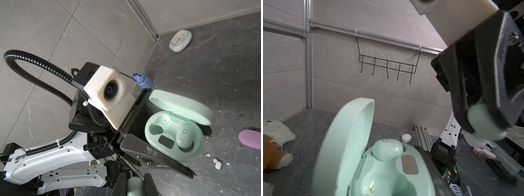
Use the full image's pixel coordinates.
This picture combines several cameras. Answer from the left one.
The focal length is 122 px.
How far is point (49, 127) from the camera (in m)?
0.592
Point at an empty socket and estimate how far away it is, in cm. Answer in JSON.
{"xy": [156, 129], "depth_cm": 13.4}
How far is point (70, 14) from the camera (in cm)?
54.3
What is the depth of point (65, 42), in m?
0.554
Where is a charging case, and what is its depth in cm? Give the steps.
Location: (174, 135)
Edges: (165, 154), (184, 97)
Apparent span = sqrt((184 - 165)^2 + (154 - 97)^2) = 60 px
Physical span: about 5.3 cm
Distance from the camera = focal length * physical span / apparent span = 122 * 5.3 / 60 = 10.8 cm
